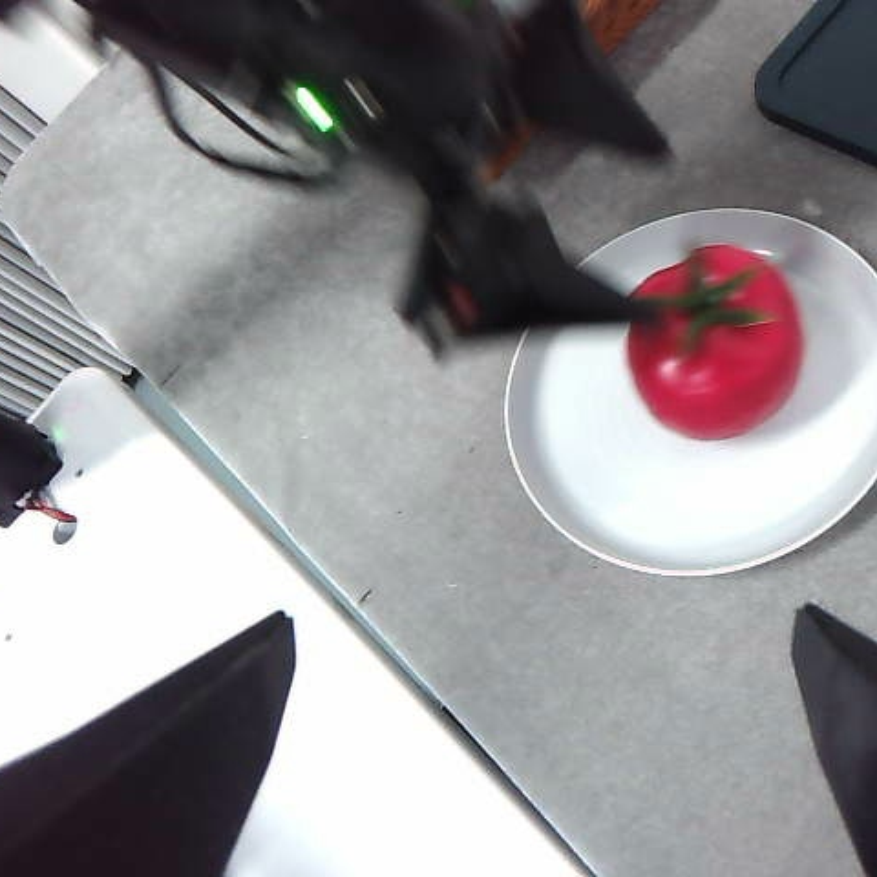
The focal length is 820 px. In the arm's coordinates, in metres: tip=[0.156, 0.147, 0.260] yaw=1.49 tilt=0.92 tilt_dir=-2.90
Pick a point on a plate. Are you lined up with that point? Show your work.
Plate: pixel (676, 512)
Going straight down, the gripper lands at: (779, 782)
Gap right in the picture: about -0.030 m
Gap up in the picture: about 0.113 m
Picture right, in the arm's axes = (cos(yaw), sin(yaw)) = (cos(1.49), sin(1.49)) = (0.081, 0.997)
Picture up, in the arm's axes = (-sin(yaw), cos(yaw)) = (-0.997, 0.081)
Move = gap right * picture right + gap up * picture up = -0.030 * (0.081, 0.997) + 0.113 * (-0.997, 0.081) = (-0.115, -0.021) m
New position = tip + move = (0.156, 0.147) + (-0.115, -0.021) = (0.041, 0.126) m
Distance to move = sqrt((-0.115)^2 + (-0.021)^2) = 0.117 m
Lined up (within 0.02 m)? 0.117 >= 0.02, so no
